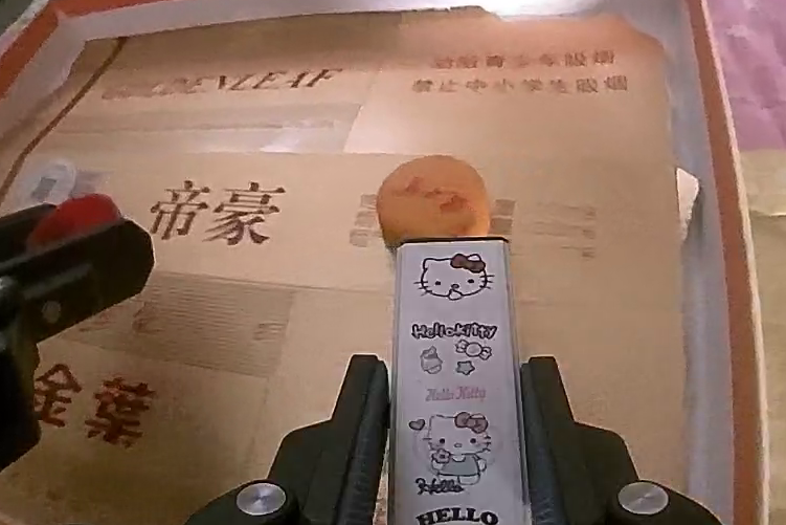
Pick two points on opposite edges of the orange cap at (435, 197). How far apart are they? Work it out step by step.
Actual size ≈ 3.0 cm
Opposite edges: (374, 206), (488, 191)
Apparent size = sqrt((488 - 374)^2 + (206 - 191)^2) = 115 px
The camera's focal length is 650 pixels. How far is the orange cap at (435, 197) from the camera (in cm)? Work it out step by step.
Distance from the camera = focal length * actual size / apparent size = 650 * 3.0 / 115 = 17.0 cm
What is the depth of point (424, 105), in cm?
21.4
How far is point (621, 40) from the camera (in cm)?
22.1
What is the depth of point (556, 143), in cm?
19.4
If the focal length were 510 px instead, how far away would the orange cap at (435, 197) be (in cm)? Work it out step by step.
Distance from the camera = focal length * actual size / apparent size = 510 * 3.0 / 115 = 13.3 cm
